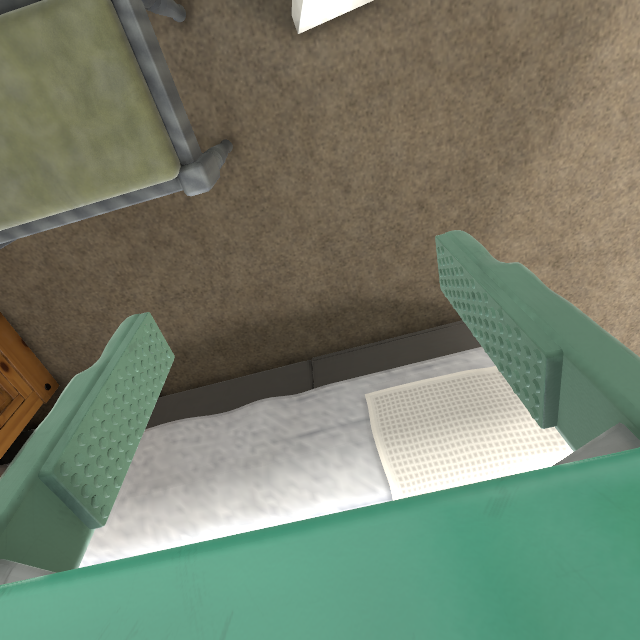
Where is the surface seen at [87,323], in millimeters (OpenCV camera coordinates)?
(-723, 11, 1229)

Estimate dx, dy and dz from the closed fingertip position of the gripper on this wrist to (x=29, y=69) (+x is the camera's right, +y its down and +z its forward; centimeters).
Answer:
(-38.4, -33.2, 38.9)

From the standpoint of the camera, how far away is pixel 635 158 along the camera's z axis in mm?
1076

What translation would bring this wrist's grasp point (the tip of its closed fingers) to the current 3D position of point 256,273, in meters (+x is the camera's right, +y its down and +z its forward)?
(-0.181, -0.131, 1.033)

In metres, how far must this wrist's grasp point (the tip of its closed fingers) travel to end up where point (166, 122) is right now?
0.591

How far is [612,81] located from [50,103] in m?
1.211

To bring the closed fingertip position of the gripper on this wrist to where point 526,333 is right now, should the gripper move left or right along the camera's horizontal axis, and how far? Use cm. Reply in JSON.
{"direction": "right", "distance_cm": 5.2}

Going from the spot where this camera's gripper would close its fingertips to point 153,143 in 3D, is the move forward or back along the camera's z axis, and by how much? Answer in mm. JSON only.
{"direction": "forward", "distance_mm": 446}

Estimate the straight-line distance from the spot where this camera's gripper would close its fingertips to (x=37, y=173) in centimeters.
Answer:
65.7

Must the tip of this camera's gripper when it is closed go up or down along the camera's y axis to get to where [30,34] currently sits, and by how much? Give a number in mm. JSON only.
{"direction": "up", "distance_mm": 365}

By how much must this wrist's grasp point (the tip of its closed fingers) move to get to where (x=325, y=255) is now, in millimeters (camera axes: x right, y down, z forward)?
(25, -183, 1017)

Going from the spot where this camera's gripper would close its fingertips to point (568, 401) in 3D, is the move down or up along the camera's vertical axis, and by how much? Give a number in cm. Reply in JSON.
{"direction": "down", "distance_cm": 2.4}

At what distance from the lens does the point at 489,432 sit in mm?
860

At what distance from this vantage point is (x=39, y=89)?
1.794 ft

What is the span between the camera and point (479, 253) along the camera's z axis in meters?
0.117

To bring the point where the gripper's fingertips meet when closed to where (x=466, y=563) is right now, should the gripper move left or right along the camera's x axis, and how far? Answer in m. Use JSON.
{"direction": "right", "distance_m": 0.023}

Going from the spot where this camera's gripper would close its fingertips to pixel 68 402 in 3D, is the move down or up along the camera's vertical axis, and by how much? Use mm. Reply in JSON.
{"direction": "down", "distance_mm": 29}

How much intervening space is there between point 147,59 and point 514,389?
673mm

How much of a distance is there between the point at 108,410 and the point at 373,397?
3.097 ft

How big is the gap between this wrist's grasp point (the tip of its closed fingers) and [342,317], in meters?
1.134
